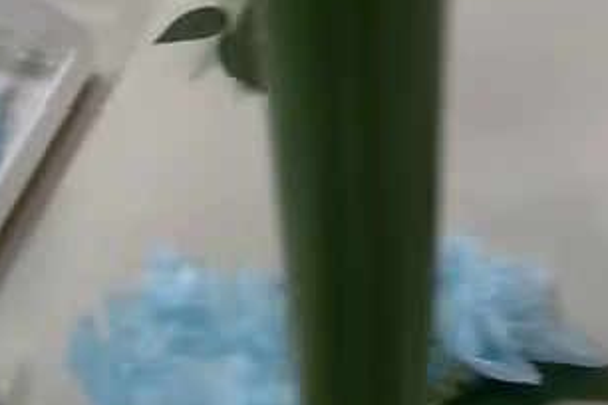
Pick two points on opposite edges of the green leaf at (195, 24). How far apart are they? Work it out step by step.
Physical size ≈ 5.1 cm
Edge pixels: (163, 33), (227, 17)
Size in pixels = sqrt((227 - 163)^2 + (33 - 17)^2) = 66 px
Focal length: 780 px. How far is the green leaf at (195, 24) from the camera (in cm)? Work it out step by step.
Depth = focal length * physical size / size in pixels = 780 * 5.1 / 66 = 60.3 cm
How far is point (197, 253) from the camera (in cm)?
51.0
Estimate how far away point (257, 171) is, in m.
0.515
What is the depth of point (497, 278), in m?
0.308
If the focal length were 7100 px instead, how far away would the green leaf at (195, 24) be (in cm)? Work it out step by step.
Depth = focal length * physical size / size in pixels = 7100 * 5.1 / 66 = 548.6 cm
